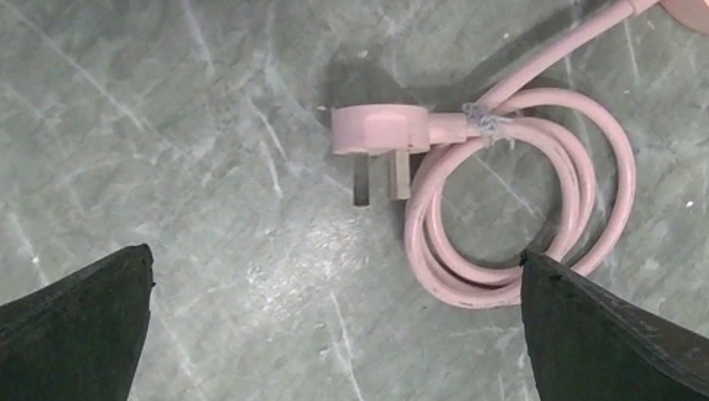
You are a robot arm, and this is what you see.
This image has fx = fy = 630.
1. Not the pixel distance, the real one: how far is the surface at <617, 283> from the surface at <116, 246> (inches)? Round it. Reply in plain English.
The real-world distance between the surface at <617, 283> and the surface at <116, 246> is approximately 9 inches.
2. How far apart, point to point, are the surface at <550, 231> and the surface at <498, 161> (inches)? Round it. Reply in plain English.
The actual distance between the surface at <550, 231> and the surface at <498, 161> is close to 2 inches.
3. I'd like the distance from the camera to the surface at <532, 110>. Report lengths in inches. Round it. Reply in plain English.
The distance between the lens and the surface at <532, 110> is 11 inches.
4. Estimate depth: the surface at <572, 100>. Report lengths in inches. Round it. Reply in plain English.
The surface at <572, 100> is at a depth of 10 inches.
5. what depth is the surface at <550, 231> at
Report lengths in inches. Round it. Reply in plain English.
The surface at <550, 231> sits 11 inches from the camera.
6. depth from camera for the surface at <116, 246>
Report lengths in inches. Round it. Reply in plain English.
From the lens, the surface at <116, 246> is about 10 inches away.
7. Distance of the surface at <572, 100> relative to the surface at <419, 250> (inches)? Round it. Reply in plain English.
As the crow flies, the surface at <419, 250> to the surface at <572, 100> is 3 inches.
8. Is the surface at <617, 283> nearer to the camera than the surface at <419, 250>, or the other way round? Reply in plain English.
Between the surface at <419, 250> and the surface at <617, 283>, the one closer to the camera is the surface at <419, 250>.
